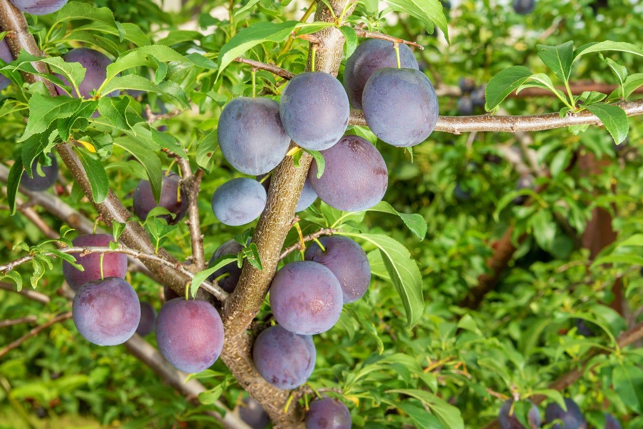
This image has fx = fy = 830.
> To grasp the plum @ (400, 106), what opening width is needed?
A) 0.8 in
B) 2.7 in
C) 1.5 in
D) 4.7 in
C)
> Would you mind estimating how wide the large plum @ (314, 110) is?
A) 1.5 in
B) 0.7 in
A)
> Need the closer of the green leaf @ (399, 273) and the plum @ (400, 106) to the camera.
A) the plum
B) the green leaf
A)
